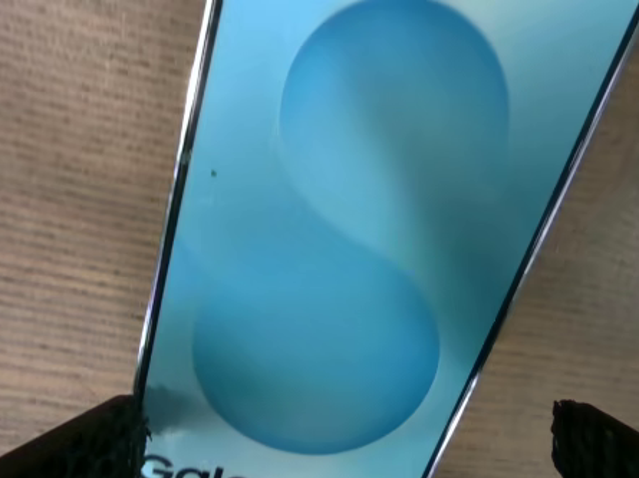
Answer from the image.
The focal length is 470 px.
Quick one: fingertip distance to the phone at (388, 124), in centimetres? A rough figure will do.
Around 6 centimetres to the phone at (388, 124).

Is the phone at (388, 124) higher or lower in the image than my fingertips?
In the image, the phone at (388, 124) appears higher than the fingertips.

